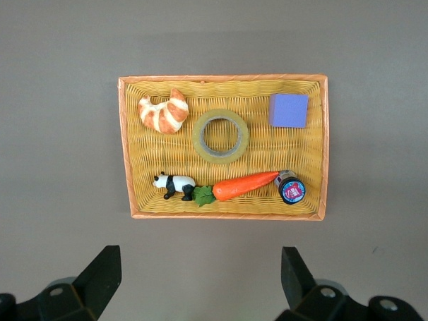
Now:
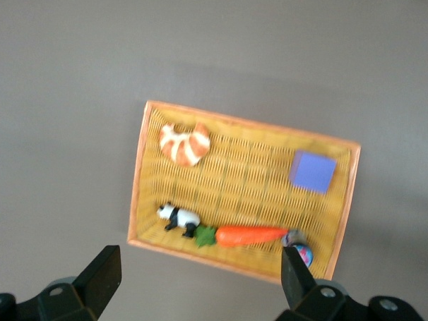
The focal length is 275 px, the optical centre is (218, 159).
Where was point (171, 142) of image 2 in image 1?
[151, 112]
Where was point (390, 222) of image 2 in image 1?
[369, 143]
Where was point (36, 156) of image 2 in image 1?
[23, 159]
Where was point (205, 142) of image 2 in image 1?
[183, 105]
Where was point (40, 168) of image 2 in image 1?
[30, 169]
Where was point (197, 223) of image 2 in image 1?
[193, 185]
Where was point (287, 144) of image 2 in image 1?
[260, 92]
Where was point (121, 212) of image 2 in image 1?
[119, 193]
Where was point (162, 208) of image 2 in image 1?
[156, 179]
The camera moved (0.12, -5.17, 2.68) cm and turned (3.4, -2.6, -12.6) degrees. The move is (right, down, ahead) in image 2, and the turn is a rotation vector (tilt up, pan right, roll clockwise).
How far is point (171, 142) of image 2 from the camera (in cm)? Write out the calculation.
In image 1: (151, 112)
Lens distortion: small
Without the rotation = (151, 112) rotated by (-3.4, 2.6, 12.6) degrees = (174, 117)
Disparity in y = 117 - 142 = -25 px
Pixels from centre = 117 - 159 = -42 px
Depth = (focal length * move down - pixels from centre * move ahead) / disparity = (275 * (-5.17) - (-42) * 2.68) / (-25) = (-1421.75 - (-112.56)) / (-25) = -1309.19 / (-25) = 52.4 cm
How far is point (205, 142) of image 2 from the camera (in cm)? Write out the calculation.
In image 1: (183, 105)
Lens distortion: small
Without the rotation = (183, 105) rotated by (-3.4, 2.6, 12.6) degrees = (206, 117)
Disparity in y = 117 - 142 = -25 px
Pixels from centre = 117 - 159 = -42 px
Depth = (focal length * move down - pixels from centre * move ahead) / disparity = (275 * (-5.17) - (-42) * 2.68) / (-25) = (-1421.75 - (-112.56)) / (-25) = -1309.19 / (-25) = 52.4 cm
